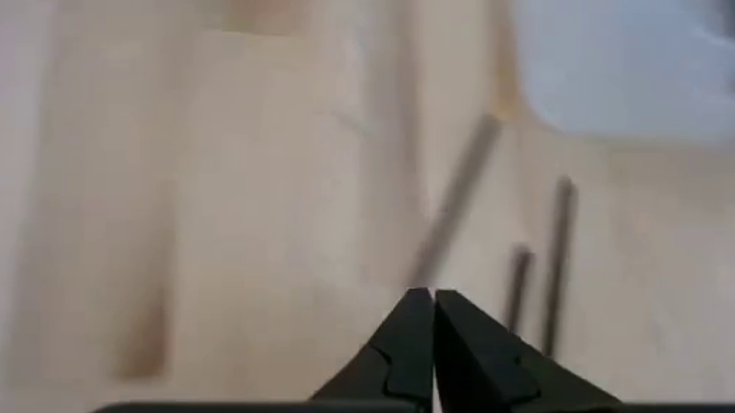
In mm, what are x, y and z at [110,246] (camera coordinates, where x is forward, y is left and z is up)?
(159, 87, -14)

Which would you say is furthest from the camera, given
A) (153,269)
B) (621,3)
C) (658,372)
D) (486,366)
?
(621,3)

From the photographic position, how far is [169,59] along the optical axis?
0.18 metres

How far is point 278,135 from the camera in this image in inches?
7.16

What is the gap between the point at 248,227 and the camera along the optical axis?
171 mm

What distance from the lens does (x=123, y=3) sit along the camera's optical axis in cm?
17.8

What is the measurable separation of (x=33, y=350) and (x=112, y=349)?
0.02m

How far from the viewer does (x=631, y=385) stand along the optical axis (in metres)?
0.20

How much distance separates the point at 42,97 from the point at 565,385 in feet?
0.60

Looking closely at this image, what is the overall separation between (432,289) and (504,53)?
11.6cm

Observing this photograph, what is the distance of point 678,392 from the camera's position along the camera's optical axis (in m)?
0.20

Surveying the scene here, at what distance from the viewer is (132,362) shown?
0.15m

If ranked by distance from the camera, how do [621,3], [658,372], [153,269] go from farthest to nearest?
1. [621,3]
2. [658,372]
3. [153,269]

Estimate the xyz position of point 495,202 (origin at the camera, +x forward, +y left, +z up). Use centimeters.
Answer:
(19.9, -5.5, 0.2)

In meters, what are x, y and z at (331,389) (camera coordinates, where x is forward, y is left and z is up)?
(0.062, 0.005, -0.025)

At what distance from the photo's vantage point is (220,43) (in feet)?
0.60

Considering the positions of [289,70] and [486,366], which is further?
[289,70]

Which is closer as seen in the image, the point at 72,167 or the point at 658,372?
the point at 72,167

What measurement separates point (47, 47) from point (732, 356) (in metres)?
0.32

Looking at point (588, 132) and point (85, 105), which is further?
point (588, 132)

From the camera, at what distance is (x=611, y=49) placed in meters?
0.23

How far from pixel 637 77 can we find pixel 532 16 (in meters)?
0.06

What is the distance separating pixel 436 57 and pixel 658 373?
17.4cm
